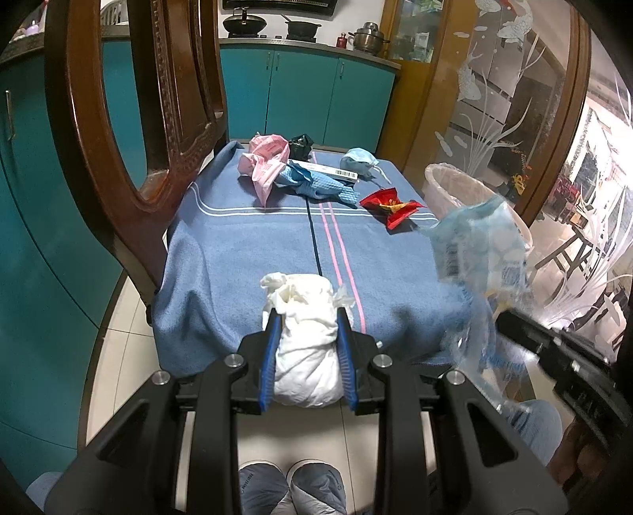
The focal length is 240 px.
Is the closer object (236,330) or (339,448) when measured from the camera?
(236,330)

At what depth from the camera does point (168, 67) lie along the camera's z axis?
169 millimetres

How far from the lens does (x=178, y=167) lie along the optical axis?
22.4 cm

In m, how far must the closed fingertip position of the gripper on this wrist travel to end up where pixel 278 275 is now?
0.030

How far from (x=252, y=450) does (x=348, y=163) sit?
2.145ft

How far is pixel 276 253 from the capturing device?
281 millimetres

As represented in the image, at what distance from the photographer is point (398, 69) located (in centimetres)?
125.2

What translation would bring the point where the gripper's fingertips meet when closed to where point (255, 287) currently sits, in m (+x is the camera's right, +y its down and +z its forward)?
(-0.052, -0.003, 0.112)

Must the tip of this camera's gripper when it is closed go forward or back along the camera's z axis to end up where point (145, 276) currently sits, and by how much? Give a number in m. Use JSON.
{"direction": "forward", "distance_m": 0.041}

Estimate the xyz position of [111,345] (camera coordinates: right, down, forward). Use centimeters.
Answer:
(-57.0, 26.2, 50.3)

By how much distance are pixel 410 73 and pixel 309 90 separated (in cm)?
69.4

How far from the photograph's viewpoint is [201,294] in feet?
0.669

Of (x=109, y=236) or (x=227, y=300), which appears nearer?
(x=109, y=236)

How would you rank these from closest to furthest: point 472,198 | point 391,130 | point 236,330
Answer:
point 236,330
point 472,198
point 391,130

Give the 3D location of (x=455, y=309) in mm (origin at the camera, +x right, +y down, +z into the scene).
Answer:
(183, 66, 252)

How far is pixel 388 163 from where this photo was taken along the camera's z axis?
0.541 metres

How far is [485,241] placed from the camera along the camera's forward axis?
121 mm

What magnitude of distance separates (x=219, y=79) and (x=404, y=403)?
1.707ft

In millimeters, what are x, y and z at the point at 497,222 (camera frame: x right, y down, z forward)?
(115, -20, 113)

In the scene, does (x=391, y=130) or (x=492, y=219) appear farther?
(x=391, y=130)

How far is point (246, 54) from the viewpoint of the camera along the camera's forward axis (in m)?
1.128

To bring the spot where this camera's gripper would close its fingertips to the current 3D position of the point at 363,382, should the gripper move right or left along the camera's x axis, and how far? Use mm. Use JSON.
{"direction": "right", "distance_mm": 19}

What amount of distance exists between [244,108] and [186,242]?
156.8cm

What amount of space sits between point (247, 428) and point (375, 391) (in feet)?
1.806

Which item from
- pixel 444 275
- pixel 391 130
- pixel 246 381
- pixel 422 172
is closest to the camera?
pixel 246 381

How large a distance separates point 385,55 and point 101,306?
7.940 feet

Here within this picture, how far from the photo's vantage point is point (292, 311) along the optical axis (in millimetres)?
104
